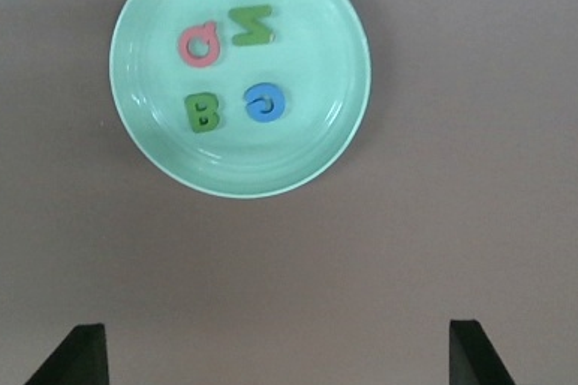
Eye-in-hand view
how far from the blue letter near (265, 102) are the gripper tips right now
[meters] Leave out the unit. 0.308
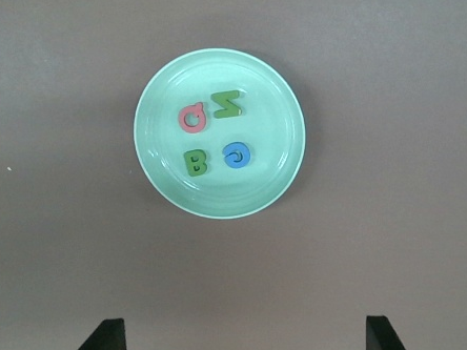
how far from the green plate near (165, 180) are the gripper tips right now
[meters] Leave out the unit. 0.354
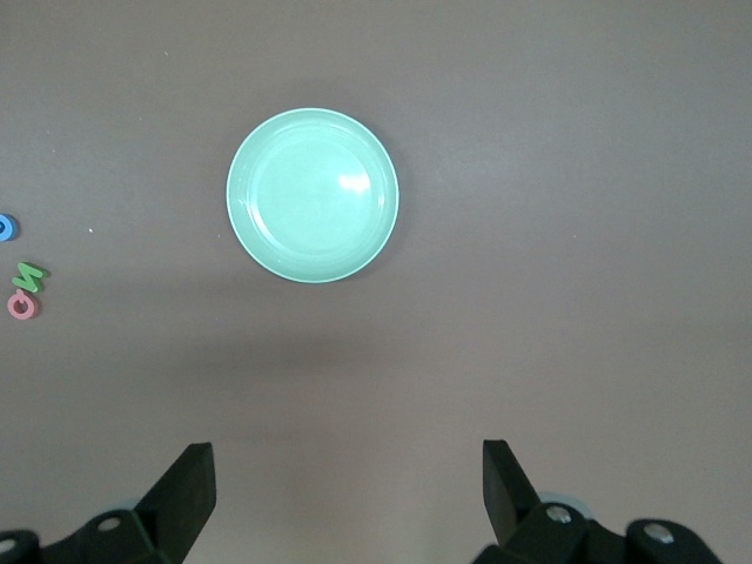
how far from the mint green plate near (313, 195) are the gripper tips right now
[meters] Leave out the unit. 0.417
